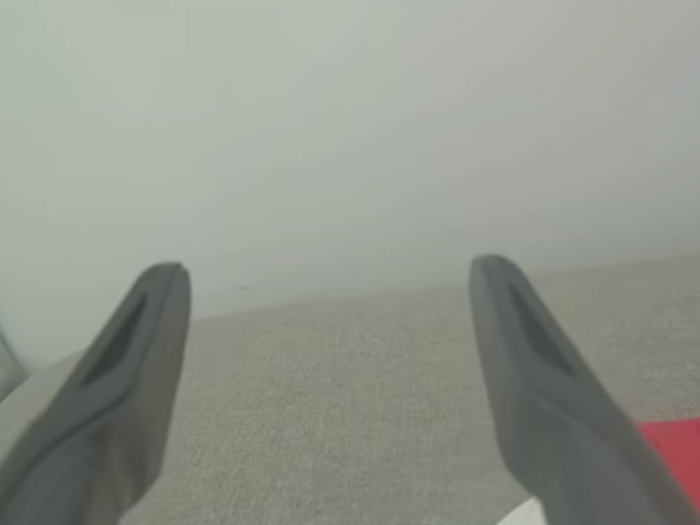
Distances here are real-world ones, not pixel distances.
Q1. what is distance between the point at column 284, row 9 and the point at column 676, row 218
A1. 364 mm

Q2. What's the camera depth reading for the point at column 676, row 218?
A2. 582 mm

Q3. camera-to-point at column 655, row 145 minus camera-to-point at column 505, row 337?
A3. 470 mm

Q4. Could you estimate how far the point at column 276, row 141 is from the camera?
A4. 609 mm

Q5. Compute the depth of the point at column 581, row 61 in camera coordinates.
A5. 537 mm

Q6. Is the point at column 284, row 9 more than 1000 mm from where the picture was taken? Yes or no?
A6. no

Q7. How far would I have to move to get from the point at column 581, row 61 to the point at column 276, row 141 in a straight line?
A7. 259 mm

